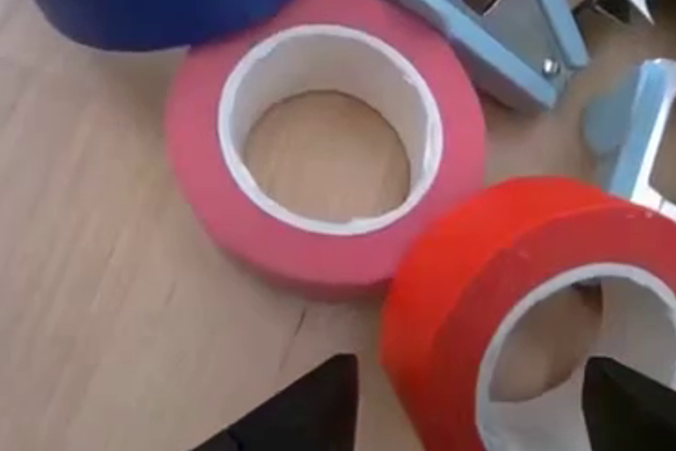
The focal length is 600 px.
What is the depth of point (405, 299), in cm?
10.5
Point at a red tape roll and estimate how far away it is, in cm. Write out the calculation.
Position in the image: (345, 44)
Edge pixels: (199, 214), (463, 75)
Apparent size = √((463 - 199)² + (214 - 75)²) = 298 px
True size ≈ 5.9 cm
Depth = focal length · true size / apparent size = 600 · 5.9 / 298 = 11.9 cm
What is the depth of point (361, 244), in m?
0.112
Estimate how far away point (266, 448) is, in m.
0.070
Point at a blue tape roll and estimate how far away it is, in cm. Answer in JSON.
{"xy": [121, 0], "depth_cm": 10.1}
